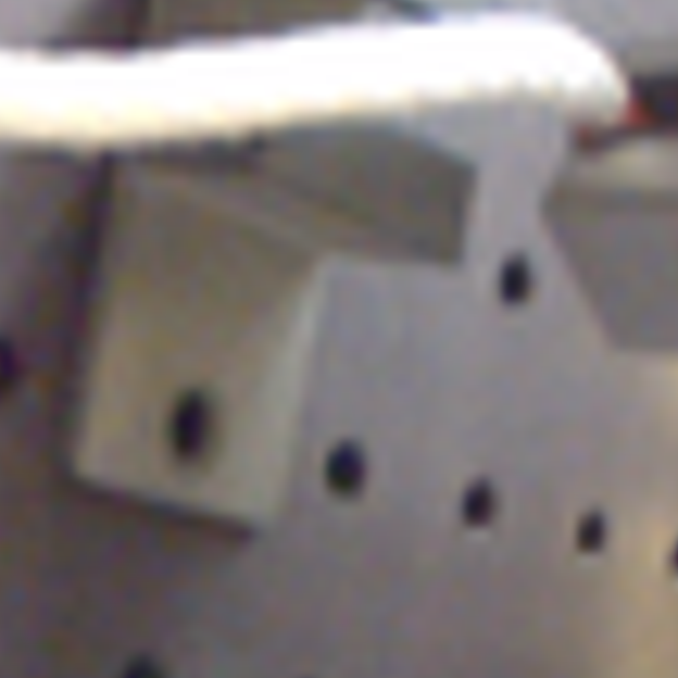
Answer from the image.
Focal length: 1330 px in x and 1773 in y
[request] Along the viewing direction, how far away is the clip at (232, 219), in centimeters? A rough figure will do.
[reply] The camera is 15 cm from the clip at (232, 219).
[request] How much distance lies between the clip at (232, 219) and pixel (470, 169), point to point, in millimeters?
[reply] roughly 28 mm
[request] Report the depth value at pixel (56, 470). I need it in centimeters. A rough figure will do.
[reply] The depth is 15 cm.
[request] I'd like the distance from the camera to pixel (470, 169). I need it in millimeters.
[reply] Looks like 143 mm.
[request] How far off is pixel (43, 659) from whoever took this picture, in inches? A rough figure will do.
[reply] About 6 in from the camera.
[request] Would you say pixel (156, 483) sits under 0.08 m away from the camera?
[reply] Nope.
